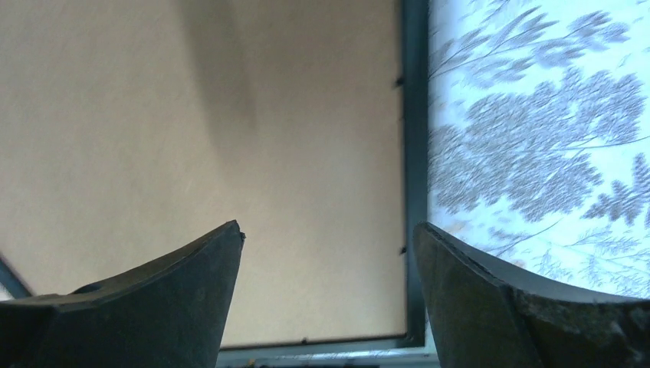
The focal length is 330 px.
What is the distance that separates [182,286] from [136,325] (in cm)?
2.1

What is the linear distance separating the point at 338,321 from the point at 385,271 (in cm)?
7.3

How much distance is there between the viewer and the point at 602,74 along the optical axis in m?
0.189

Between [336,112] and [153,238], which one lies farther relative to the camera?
[153,238]

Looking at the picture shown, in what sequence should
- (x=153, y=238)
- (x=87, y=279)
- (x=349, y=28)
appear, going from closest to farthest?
(x=349, y=28), (x=153, y=238), (x=87, y=279)

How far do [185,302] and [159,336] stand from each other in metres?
0.015

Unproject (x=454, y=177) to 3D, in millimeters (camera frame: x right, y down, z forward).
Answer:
(86, -7, 224)

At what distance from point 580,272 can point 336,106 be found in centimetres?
24.1

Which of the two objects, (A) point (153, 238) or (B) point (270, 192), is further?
(A) point (153, 238)

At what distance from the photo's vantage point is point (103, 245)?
26.0 cm

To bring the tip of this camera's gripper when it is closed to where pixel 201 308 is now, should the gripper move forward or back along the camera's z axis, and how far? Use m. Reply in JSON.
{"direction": "back", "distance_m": 0.045}

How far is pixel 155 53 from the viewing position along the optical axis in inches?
7.25

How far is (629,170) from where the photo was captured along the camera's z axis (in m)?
0.219

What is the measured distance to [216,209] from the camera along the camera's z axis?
24.0 cm

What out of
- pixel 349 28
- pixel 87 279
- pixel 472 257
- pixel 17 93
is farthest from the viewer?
pixel 87 279

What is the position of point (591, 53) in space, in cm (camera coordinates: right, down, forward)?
(14.7, -7.5, 18.3)

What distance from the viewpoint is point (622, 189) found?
0.226 m

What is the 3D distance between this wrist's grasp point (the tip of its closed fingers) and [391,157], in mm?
87

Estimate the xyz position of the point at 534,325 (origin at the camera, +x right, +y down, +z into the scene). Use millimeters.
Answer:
(39, 26, 62)

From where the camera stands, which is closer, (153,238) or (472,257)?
(472,257)

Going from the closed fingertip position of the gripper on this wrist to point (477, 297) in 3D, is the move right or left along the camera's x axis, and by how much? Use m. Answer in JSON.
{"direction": "right", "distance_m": 0.040}

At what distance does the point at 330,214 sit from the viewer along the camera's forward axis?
0.240 metres

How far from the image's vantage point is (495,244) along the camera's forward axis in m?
0.252

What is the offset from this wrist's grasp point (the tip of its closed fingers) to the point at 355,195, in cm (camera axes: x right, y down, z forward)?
(2.0, -1.3, 8.2)

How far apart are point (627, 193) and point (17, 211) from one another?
1.446 feet

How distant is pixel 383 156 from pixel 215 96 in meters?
0.110

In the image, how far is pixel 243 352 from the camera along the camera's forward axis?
31.8 centimetres
